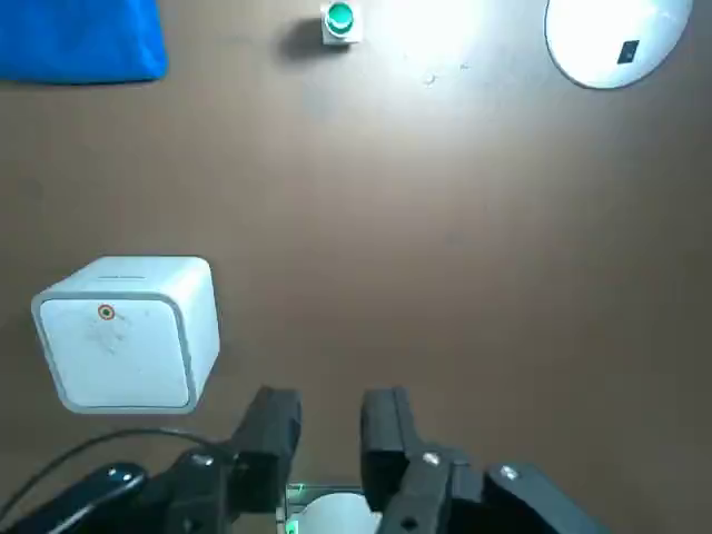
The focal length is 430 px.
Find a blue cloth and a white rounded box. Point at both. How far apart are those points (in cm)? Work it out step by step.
Blue cloth: at (56, 41), depth ≈ 40.7 cm
White rounded box: at (127, 327), depth ≈ 43.2 cm
Gap in the image plane ≈ 28.2 cm
Depth gap = 43.2 - 40.7 = 2.5 cm
Total distance = √(gap in the image plane² + depth gap²) = √(28.2² + 2.5²) = 28.3 cm
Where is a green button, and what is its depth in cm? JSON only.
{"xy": [339, 17], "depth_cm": 36.7}
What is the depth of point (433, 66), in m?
0.45
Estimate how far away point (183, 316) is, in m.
0.44
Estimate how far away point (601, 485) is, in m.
0.70
